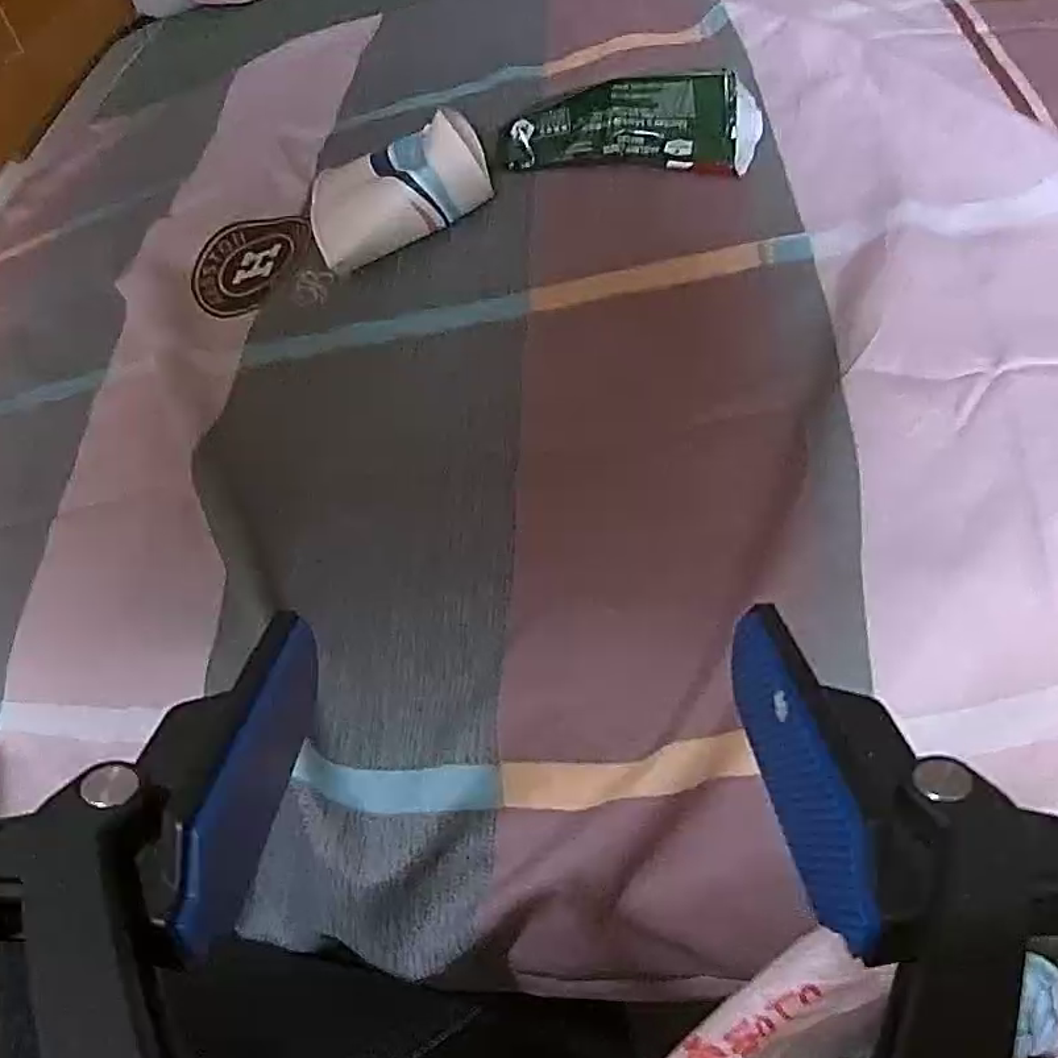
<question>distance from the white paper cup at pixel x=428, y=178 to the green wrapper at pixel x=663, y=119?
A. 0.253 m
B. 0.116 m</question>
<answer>B</answer>
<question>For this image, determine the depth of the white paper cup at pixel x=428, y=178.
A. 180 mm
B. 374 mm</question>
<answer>B</answer>
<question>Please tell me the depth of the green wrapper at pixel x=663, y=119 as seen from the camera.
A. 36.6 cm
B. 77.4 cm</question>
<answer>A</answer>
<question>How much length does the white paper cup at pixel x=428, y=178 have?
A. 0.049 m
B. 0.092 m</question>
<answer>B</answer>
